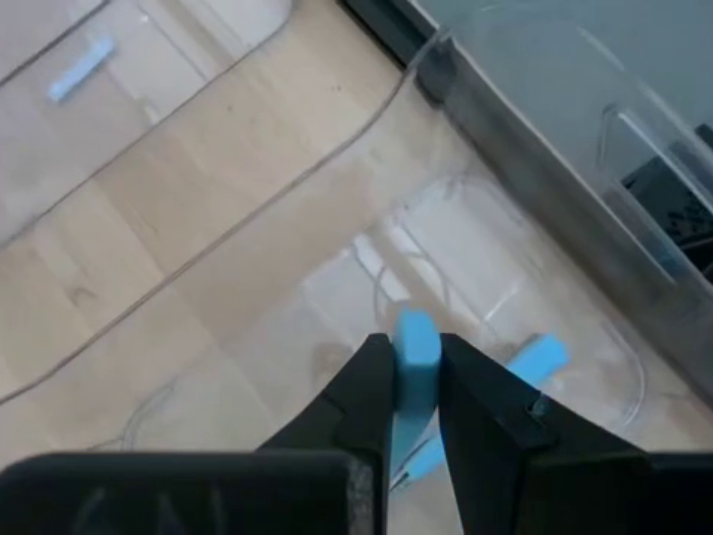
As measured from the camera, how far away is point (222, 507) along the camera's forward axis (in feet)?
0.118

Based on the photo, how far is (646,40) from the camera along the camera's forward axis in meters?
0.237

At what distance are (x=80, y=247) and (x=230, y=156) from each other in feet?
0.301

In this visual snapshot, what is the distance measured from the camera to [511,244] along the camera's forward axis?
0.752 ft

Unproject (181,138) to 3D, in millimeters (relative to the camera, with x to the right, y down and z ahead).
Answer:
(-92, -68, 254)

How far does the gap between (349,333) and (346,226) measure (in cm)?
5.3

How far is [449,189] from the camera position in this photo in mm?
236

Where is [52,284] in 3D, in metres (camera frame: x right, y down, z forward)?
(-0.158, 0.009, 0.251)

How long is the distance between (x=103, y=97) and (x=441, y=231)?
0.641ft

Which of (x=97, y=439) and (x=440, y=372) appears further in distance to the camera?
(x=97, y=439)

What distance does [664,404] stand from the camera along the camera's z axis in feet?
0.696

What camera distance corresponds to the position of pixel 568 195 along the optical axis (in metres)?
0.213

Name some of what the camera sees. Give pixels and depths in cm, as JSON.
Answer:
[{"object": "light-blue-handled spoon", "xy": [416, 345], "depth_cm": 9.6}]

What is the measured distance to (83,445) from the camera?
0.239 meters

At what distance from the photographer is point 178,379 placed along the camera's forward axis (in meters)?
0.238

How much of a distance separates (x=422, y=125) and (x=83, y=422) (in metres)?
0.225

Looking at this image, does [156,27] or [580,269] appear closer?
[580,269]

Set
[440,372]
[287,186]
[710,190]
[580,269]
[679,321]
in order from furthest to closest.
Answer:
1. [287,186]
2. [580,269]
3. [679,321]
4. [710,190]
5. [440,372]
